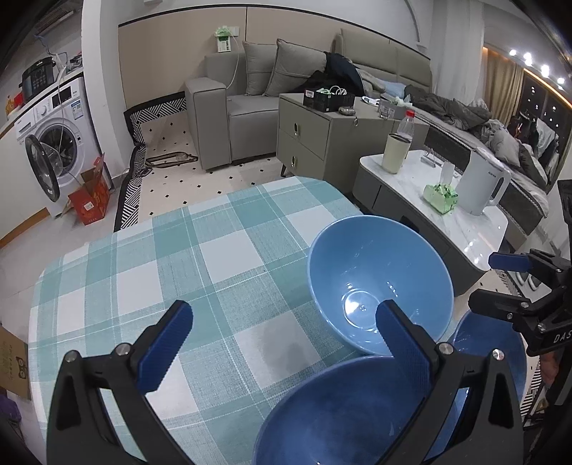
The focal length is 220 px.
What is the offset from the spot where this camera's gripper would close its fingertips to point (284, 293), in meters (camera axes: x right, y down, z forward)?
(0.000, 0.036, 0.145)

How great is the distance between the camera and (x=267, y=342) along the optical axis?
0.231 metres

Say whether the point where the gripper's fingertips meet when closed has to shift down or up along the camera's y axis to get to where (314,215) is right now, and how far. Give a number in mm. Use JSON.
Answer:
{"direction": "up", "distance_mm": 74}

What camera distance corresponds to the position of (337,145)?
29.50 inches

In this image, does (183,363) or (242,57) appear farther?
(242,57)

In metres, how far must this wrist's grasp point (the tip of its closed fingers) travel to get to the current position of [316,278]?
0.082

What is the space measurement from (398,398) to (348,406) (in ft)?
0.158

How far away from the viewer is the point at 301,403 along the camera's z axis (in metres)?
0.130

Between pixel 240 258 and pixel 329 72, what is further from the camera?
pixel 329 72

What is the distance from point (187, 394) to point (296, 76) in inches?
65.97

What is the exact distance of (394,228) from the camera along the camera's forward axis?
247 mm

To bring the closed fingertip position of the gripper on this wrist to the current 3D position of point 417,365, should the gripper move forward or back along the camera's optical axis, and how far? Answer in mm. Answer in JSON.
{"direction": "back", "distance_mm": 66}

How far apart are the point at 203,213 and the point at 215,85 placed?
1030 millimetres

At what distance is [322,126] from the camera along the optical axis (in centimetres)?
72.5

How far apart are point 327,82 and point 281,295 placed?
1.539m

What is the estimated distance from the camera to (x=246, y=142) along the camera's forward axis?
122.6cm

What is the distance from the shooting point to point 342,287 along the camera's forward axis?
25.8 cm

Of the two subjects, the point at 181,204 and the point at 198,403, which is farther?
the point at 181,204

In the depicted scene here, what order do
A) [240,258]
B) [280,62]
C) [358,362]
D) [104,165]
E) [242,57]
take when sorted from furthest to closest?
[242,57] → [280,62] → [104,165] → [240,258] → [358,362]

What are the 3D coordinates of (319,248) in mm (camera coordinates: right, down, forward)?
(35, 11, 221)

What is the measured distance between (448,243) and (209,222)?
0.609 m

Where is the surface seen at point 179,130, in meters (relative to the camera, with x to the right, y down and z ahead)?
(-0.908, -0.933, 1.580)

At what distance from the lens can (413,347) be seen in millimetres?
70

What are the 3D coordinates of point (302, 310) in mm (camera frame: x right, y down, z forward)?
(22, 90, 261)

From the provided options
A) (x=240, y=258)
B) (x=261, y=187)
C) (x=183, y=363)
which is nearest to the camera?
(x=183, y=363)

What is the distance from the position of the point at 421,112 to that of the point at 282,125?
4.044 feet

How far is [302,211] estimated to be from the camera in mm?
381
